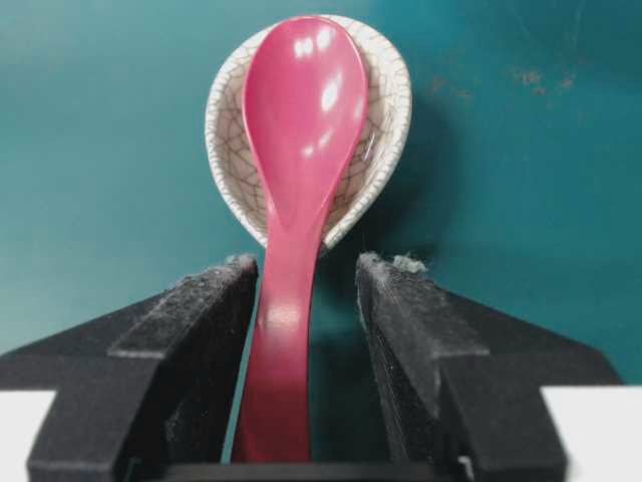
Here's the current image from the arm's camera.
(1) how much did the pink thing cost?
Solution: i can't tell what it cost from a photo.
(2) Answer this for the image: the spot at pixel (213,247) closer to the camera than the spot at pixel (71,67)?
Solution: Yep
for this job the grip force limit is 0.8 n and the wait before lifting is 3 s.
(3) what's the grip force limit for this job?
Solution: 0.8 n
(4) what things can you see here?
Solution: there's a glossy pink-red spoon, a white crackle-patterned dish under it, and the dark gripper fingers, all over a teal surface.
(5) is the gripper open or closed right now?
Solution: the gripper is open, with a gap between its two fingers.
